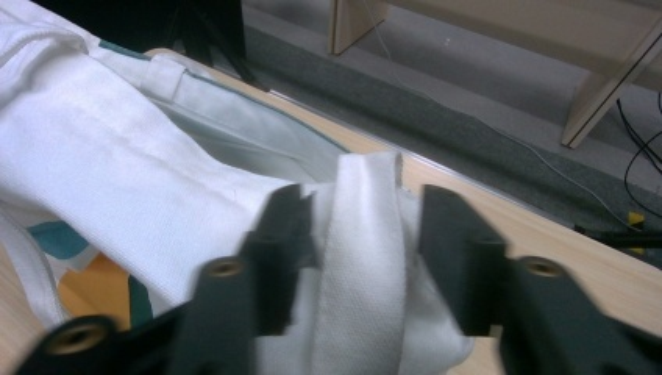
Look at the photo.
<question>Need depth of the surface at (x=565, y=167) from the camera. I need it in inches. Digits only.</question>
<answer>50.9</answer>
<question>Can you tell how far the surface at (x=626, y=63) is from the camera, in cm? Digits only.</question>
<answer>113.4</answer>
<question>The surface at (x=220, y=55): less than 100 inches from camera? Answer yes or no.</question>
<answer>Yes.</answer>
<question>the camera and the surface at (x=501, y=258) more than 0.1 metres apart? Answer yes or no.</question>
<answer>No.</answer>
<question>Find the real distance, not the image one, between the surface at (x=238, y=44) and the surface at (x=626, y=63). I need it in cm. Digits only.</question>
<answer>138.2</answer>
